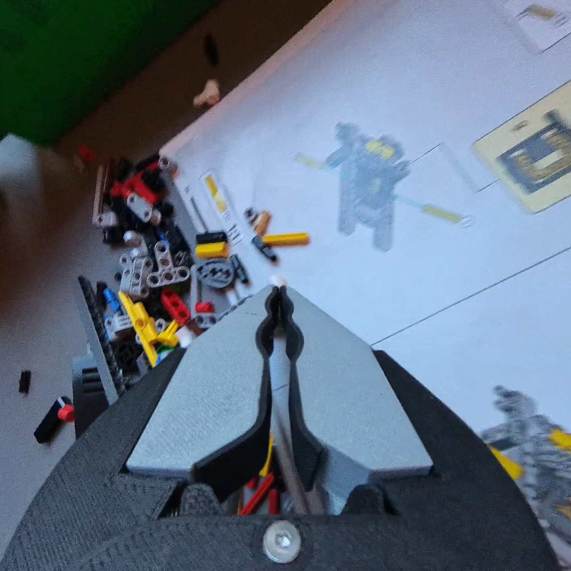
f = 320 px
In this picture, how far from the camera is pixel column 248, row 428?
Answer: 6.9 cm
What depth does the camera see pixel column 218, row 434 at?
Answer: 6.7 cm
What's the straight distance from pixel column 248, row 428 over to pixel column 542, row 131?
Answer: 15.0 cm
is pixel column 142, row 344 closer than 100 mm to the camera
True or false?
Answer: False
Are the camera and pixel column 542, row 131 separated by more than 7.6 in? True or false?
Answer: False
